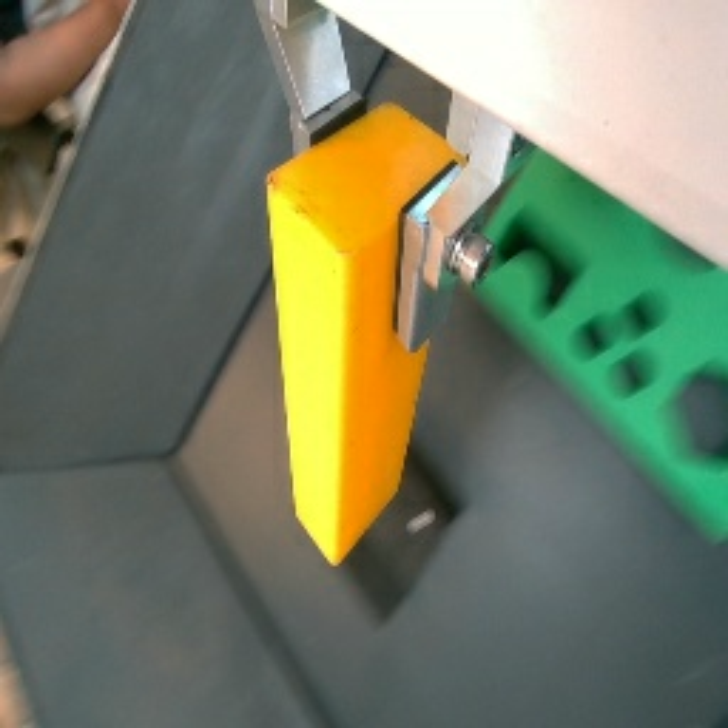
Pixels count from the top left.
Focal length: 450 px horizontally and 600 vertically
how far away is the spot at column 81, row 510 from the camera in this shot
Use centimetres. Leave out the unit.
51.8
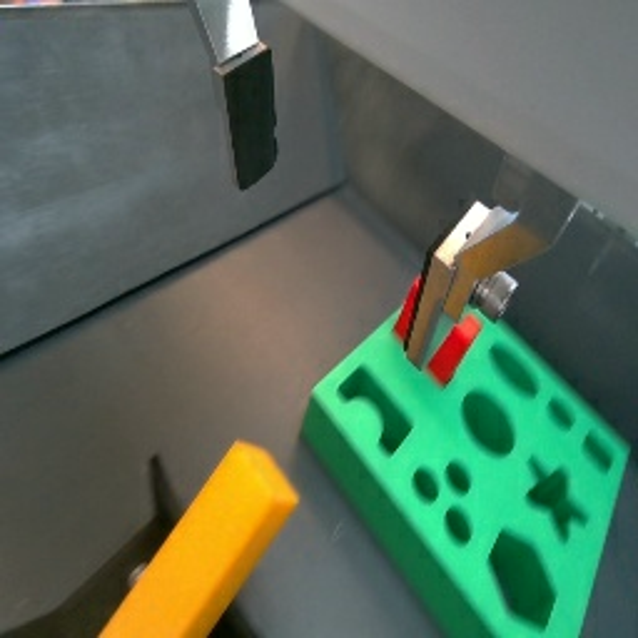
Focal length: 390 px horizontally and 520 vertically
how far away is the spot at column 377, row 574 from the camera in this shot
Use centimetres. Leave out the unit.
31.3
